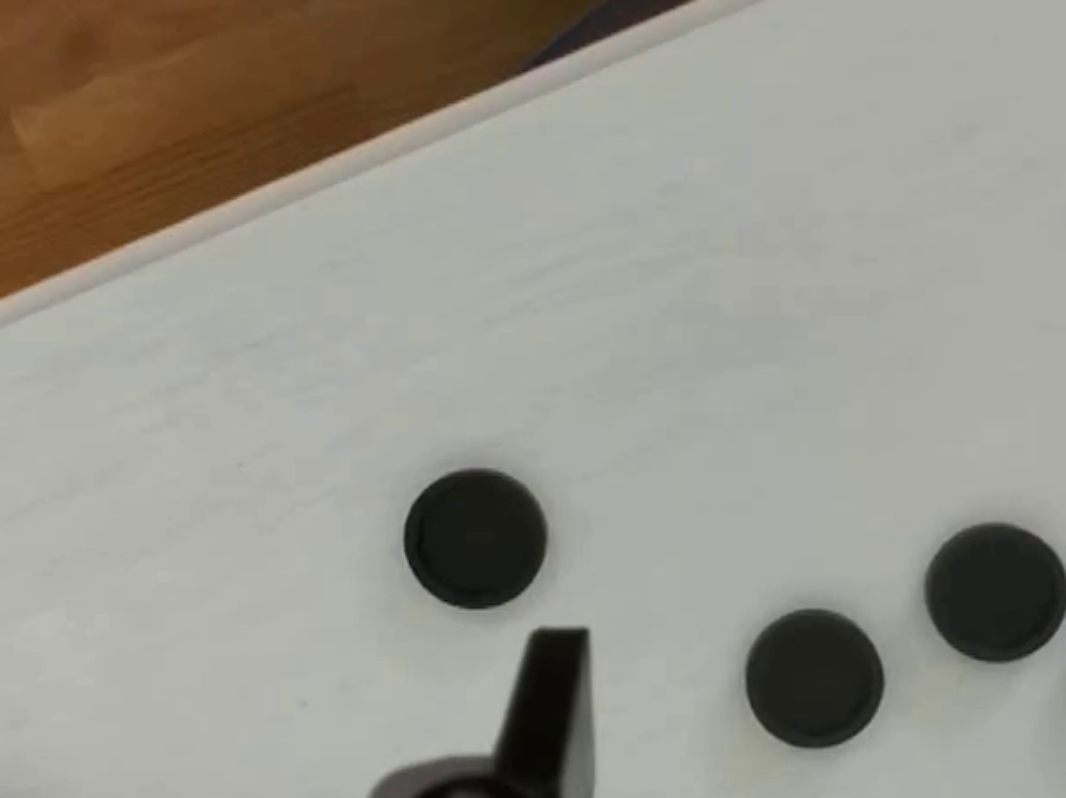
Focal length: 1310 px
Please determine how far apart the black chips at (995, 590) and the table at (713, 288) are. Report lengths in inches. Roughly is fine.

4

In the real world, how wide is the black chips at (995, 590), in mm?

32

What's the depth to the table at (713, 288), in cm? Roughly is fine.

29

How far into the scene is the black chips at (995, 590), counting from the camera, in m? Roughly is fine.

0.29

